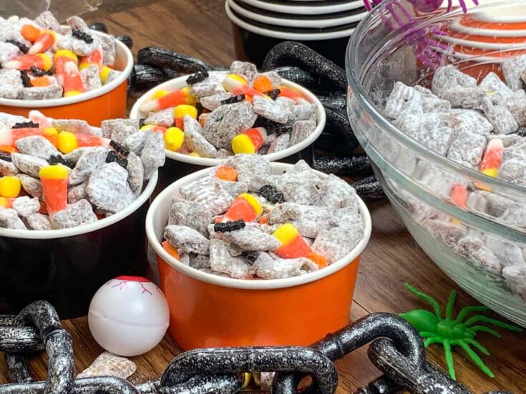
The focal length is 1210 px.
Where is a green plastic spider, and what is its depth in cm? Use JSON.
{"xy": [453, 329], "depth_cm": 51.8}
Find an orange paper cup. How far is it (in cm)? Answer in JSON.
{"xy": [251, 298], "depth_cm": 48.7}
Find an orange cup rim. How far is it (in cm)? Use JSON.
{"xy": [249, 282], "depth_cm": 48.1}
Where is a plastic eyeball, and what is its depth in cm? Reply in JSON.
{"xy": [129, 316], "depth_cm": 49.7}
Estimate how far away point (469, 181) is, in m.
0.435
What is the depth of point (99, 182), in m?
0.514
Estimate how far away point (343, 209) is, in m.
0.524
